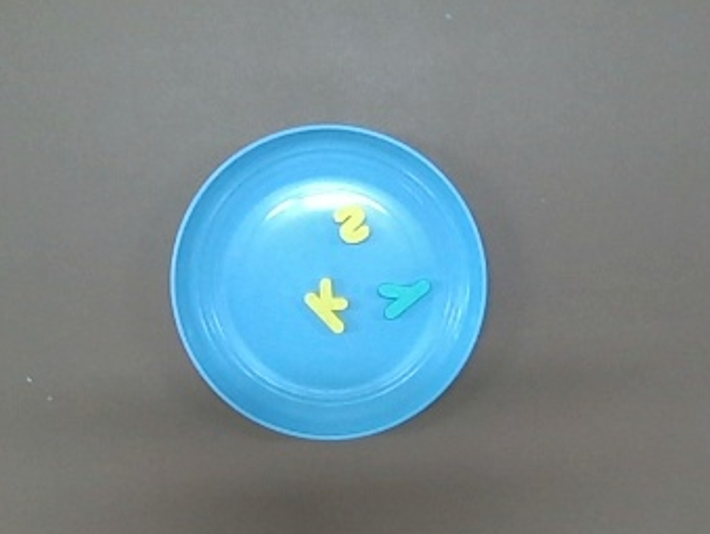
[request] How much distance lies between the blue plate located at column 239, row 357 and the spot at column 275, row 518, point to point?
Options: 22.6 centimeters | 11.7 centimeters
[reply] 11.7 centimeters
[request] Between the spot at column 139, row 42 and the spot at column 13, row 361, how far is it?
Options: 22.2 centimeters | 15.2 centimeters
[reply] 22.2 centimeters
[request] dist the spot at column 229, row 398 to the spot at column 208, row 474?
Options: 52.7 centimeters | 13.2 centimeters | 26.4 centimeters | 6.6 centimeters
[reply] 6.6 centimeters
